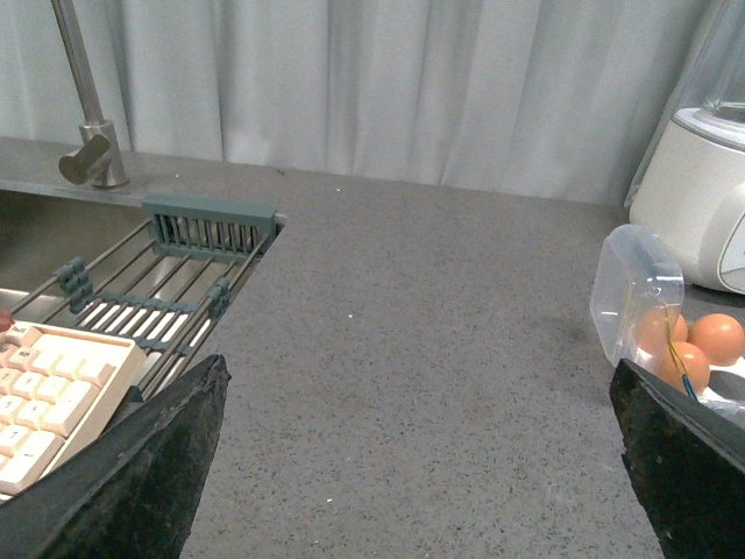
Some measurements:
Where do I need to move, side to side and up and down, to be pointing at the cream keyboard @ (x=52, y=386)?
a. 8.9 inches to the right, then 5.8 inches down b. 8.9 inches to the left, then 5.8 inches down c. 8.9 inches to the right, then 5.8 inches up d. 8.9 inches to the left, then 5.8 inches up
b.

From the fingertips, how far forward (along the gripper axis) is the cream keyboard @ (x=52, y=386)?
a. 65.1 inches b. 13.6 inches c. 6.2 inches d. 29.7 inches
c.

